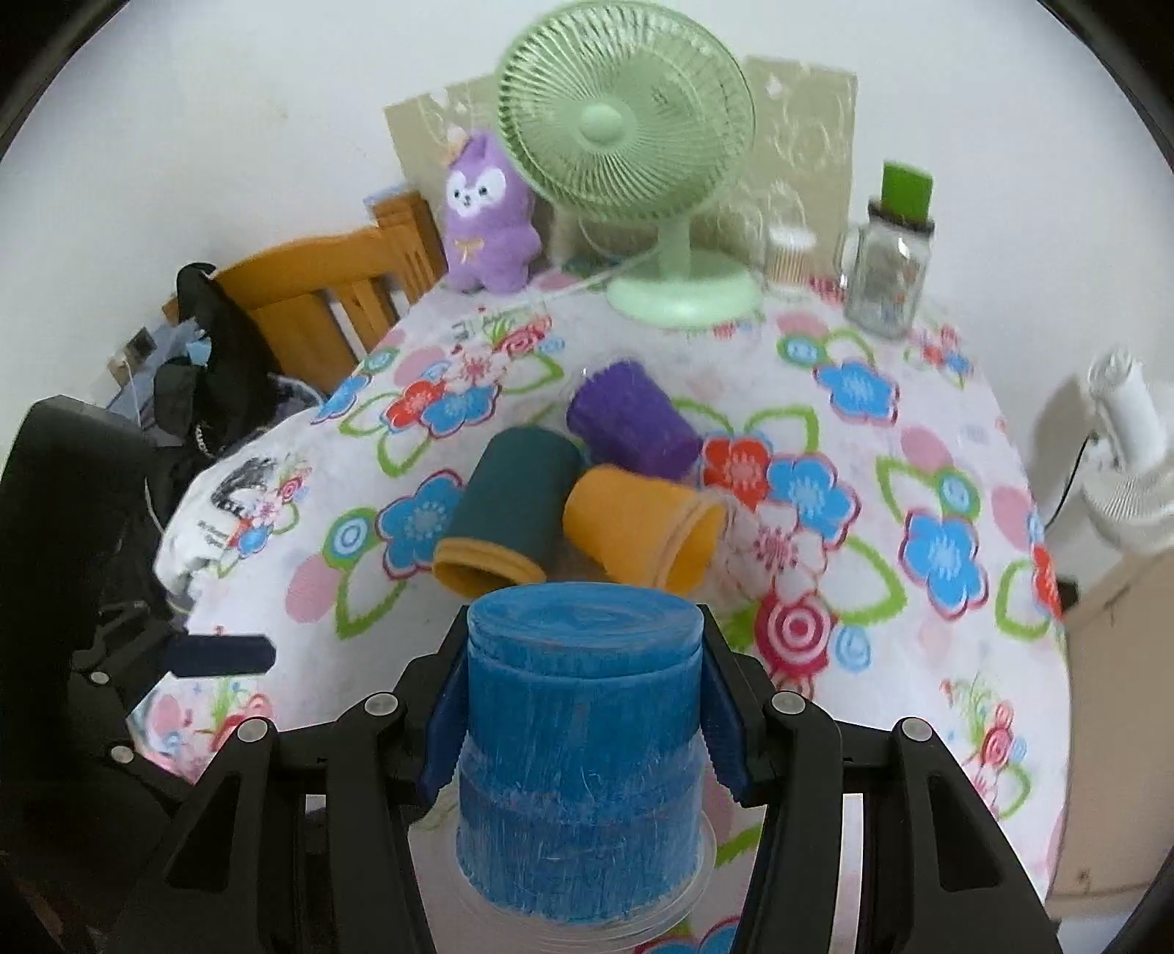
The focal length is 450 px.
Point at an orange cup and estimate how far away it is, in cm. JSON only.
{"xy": [650, 531], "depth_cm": 21.2}
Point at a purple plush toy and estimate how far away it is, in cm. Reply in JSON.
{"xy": [491, 240], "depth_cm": 46.7}
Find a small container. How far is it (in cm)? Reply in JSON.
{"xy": [886, 273], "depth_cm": 32.5}
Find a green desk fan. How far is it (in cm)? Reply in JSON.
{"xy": [596, 147], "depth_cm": 26.5}
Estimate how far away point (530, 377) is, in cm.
40.5
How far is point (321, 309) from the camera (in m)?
0.712
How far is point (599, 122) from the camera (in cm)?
24.3
